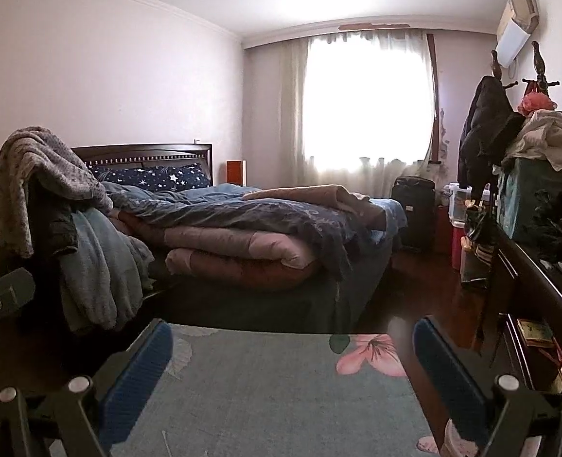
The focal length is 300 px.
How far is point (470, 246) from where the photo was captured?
1886 mm

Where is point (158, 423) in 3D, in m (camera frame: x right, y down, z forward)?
(-0.198, 0.305, 0.368)

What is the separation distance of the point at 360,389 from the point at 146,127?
2752 millimetres

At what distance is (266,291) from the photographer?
2.848 ft

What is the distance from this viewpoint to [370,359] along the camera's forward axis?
0.542 m

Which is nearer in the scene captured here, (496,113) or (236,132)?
(496,113)

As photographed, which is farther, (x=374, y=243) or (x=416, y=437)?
(x=374, y=243)

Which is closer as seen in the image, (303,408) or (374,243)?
(303,408)

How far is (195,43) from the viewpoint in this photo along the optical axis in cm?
279.0

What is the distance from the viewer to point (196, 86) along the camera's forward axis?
296.0 cm

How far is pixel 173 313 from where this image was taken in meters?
1.070

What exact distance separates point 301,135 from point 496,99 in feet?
7.881

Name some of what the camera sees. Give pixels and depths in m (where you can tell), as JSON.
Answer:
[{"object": "dark suitcase", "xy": [413, 211], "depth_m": 2.749}, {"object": "teal box", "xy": [532, 201]}]

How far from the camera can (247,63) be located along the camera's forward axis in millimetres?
3607

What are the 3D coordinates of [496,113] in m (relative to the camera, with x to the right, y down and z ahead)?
(1.199, -0.660, 1.269)

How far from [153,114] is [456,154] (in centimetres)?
310.8

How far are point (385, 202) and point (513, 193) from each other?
40.55 inches

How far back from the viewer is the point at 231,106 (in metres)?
3.536
